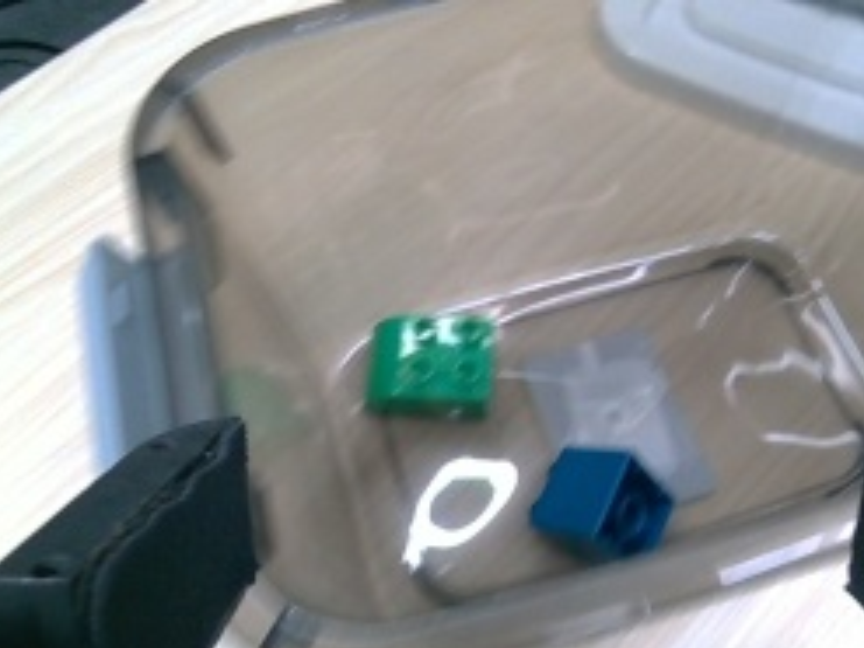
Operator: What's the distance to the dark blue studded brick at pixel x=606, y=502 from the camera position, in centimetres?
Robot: 23.9 cm.
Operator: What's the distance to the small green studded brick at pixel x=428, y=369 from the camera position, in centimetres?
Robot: 27.1 cm.
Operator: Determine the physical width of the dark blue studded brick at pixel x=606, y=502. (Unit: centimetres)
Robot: 4.2 cm.
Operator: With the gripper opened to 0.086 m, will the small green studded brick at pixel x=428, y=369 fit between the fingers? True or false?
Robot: True.
